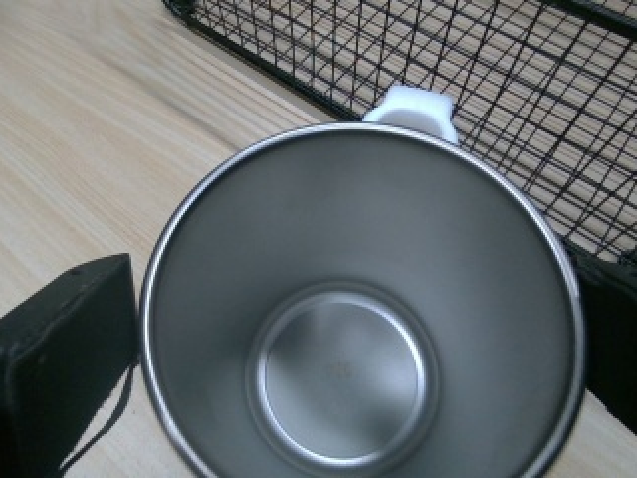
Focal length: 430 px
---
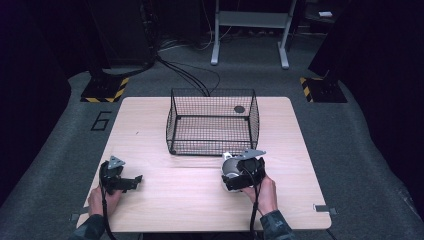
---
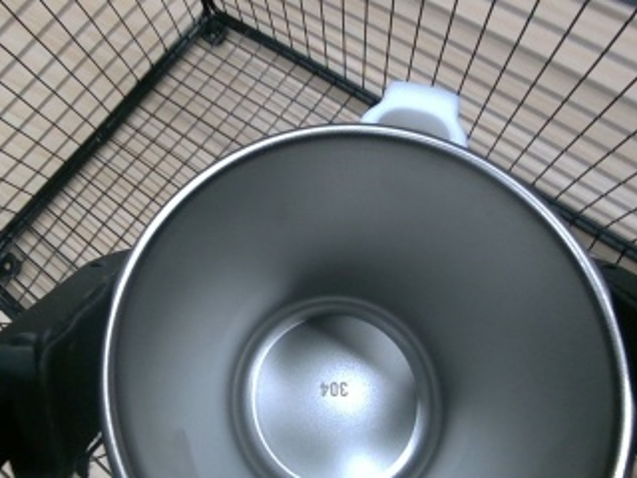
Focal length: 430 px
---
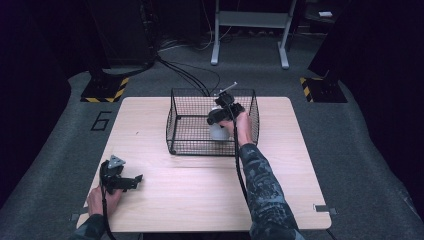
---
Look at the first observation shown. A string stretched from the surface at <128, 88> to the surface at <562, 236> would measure 0.245 m.
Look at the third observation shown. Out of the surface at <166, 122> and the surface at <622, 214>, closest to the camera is the surface at <622, 214>.
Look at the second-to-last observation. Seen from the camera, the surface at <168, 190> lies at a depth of 0.234 m.
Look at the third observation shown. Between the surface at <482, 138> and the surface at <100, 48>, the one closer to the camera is the surface at <482, 138>.
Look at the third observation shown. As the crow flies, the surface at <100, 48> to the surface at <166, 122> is 0.074 m.
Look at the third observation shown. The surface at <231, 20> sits 0.259 m from the camera.
